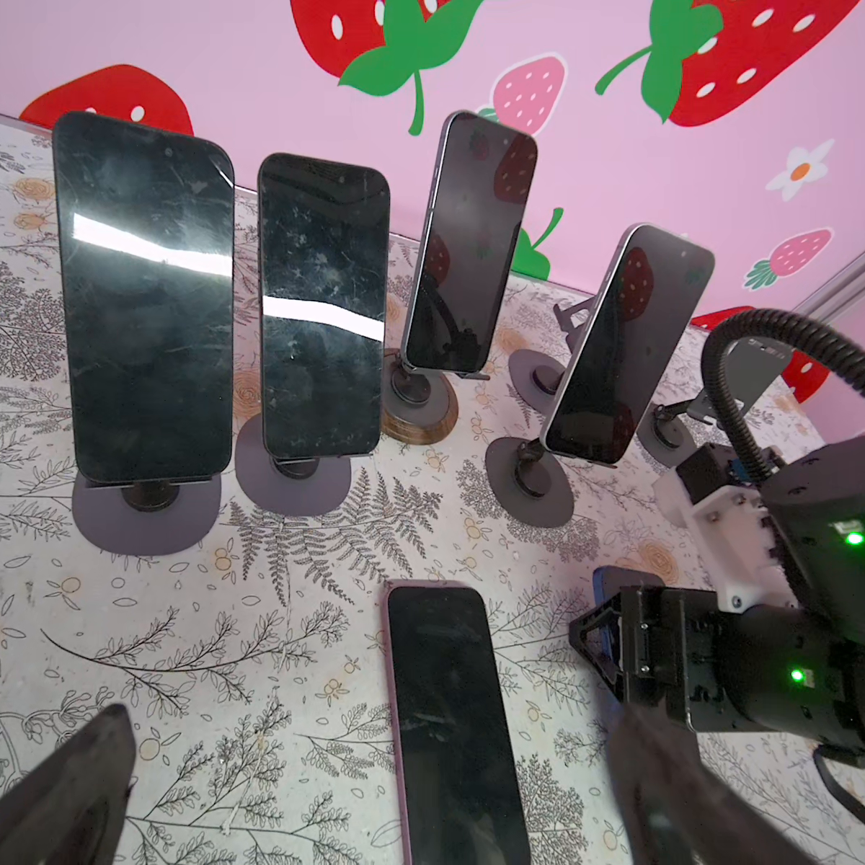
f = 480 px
(1) From the gripper, is the slim phone seen at (471, 243) toward the right or left edge of the image?
[A] left
[B] right
Solution: B
(2) Which side of the image would the tilted phone seen at (622, 344) move toward on its way to the slim phone seen at (471, 243), the left or the right?
[A] right
[B] left
Solution: B
(3) Please say whether the wood-rimmed stand seen at (420, 423) appears left or right of the tilted phone seen at (622, 344) in the photo.
[A] left
[B] right
Solution: A
(4) Based on this camera view, which vertical direction (up or down) moves the gripper toward the slim phone seen at (471, 243)?
[A] up
[B] down
Solution: A
(5) Say the robot moves its gripper 60 centimetres forward in the direction it's pointing. Would the fingertips end up past where they'd be level with the wood-rimmed stand seen at (420, 423)?
[A] Yes
[B] No
Solution: A
(6) The slim phone seen at (471, 243) doesn't move. Which direction in the frame, up or down, does the wood-rimmed stand seen at (420, 423) have to travel to reach it?
[A] down
[B] up
Solution: B
